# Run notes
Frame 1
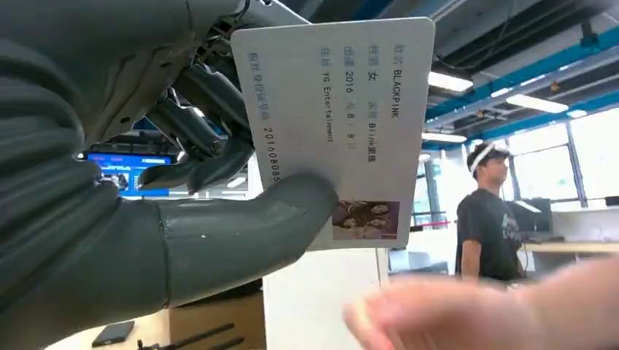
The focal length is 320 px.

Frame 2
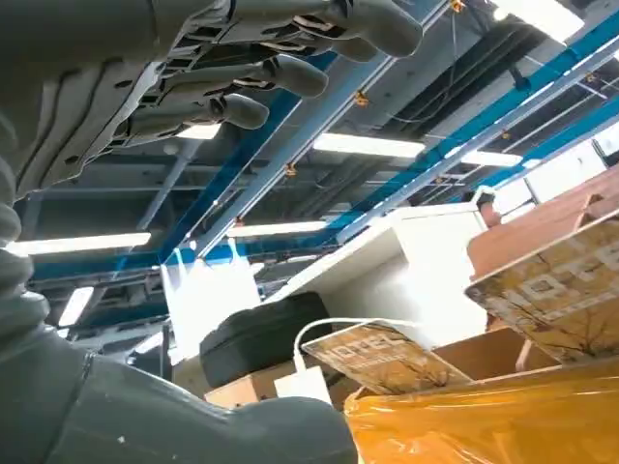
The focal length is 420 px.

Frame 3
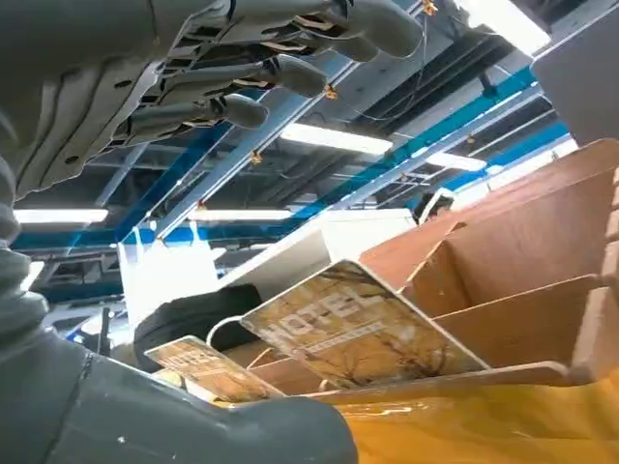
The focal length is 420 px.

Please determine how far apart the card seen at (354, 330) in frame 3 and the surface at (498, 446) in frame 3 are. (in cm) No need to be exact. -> 4 cm
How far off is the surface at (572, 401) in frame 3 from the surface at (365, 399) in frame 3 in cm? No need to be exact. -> 6 cm
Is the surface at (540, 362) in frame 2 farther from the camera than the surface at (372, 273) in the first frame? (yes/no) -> no
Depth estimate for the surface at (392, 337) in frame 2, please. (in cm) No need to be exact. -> 14 cm
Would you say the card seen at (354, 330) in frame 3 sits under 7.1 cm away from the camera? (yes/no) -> no
